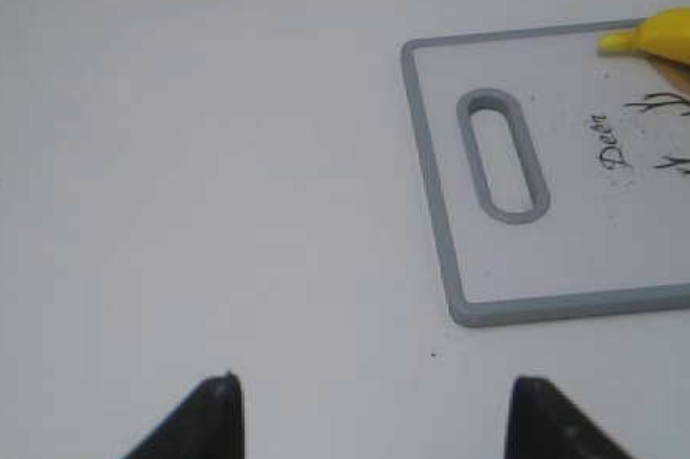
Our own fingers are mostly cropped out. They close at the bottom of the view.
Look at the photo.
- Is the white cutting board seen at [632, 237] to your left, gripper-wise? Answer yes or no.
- No.
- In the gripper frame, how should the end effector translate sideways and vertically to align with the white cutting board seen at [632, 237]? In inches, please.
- Right: 6in, down: 3in.
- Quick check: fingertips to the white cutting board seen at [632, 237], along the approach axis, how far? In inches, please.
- 11in.
